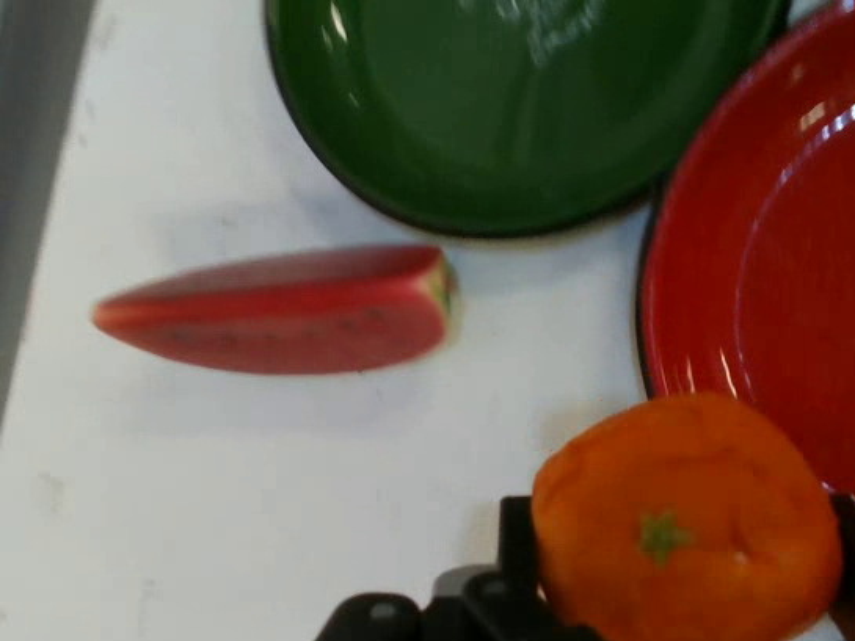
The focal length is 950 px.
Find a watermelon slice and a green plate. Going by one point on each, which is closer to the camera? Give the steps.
Watermelon slice: at (281, 309), depth ≈ 36.4 cm
Green plate: at (455, 127), depth ≈ 41.5 cm
Comparison: 36.4 < 41.5
Closer to the camera: watermelon slice
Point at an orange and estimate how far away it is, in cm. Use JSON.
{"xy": [686, 541], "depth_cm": 15.1}
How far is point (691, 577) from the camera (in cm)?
14.9
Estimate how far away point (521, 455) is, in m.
0.406
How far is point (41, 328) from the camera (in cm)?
48.4
